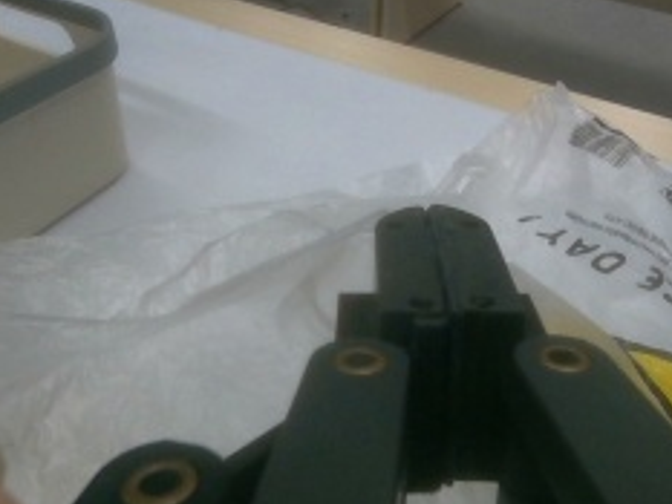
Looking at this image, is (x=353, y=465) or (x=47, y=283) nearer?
(x=353, y=465)

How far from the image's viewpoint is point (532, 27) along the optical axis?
7.198ft

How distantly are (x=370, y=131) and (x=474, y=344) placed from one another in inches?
13.99

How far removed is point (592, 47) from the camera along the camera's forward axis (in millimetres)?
2090

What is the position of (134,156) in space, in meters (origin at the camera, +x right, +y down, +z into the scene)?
(-0.127, -0.060, 0.399)

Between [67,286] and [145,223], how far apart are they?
5.5 cm

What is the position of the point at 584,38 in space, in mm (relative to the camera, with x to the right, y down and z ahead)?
(881, -758, 2138)

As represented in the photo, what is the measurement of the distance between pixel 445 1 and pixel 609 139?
2065 mm

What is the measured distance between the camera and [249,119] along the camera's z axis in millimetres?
432

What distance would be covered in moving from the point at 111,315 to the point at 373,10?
5.859 ft

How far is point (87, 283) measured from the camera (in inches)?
12.63

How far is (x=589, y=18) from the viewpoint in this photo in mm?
2256

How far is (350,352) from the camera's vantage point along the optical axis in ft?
0.241

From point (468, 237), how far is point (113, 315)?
0.239 meters

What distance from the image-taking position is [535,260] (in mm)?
313

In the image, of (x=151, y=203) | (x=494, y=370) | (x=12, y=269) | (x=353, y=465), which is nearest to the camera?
(x=353, y=465)

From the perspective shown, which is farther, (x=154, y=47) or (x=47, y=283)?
(x=154, y=47)

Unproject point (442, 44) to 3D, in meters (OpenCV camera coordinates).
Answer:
(0.364, -0.708, 2.083)

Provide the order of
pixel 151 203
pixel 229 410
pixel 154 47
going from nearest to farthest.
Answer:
1. pixel 229 410
2. pixel 151 203
3. pixel 154 47

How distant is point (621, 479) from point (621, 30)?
8.250ft

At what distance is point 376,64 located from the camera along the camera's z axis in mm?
530

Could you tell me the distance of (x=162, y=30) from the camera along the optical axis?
20.97 inches

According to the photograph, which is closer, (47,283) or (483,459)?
(483,459)
